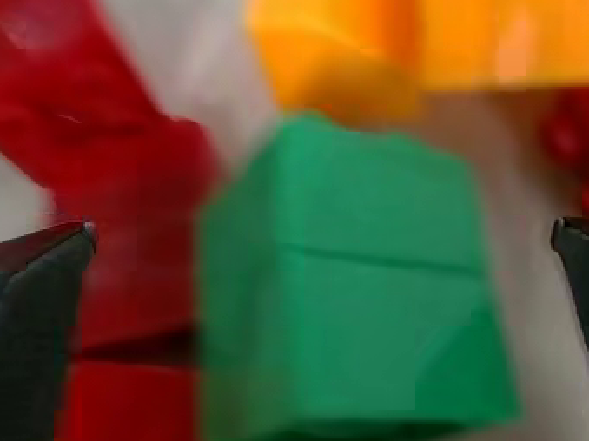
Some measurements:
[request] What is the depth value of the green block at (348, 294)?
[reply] The depth is 89 millimetres.
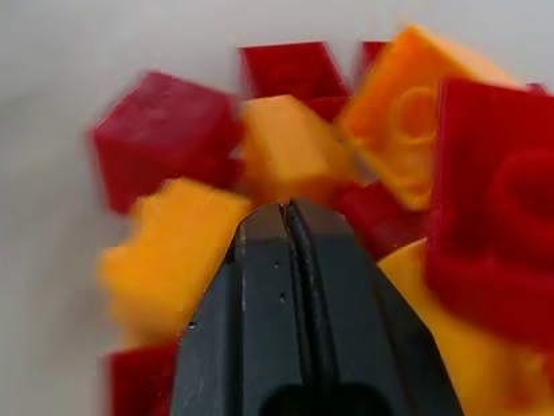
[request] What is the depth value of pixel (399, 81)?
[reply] The depth is 137 millimetres.
